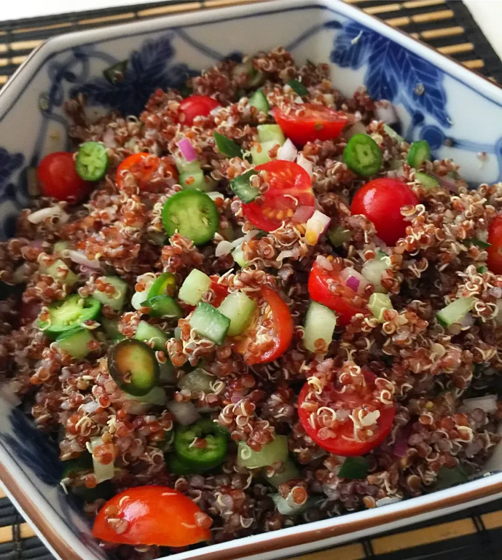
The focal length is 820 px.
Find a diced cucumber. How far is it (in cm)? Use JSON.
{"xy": [318, 325], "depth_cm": 19.1}
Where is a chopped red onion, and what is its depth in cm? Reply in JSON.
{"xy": [48, 214], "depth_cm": 22.8}
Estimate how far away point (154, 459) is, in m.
0.190
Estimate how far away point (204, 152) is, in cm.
22.7
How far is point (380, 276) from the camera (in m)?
0.200
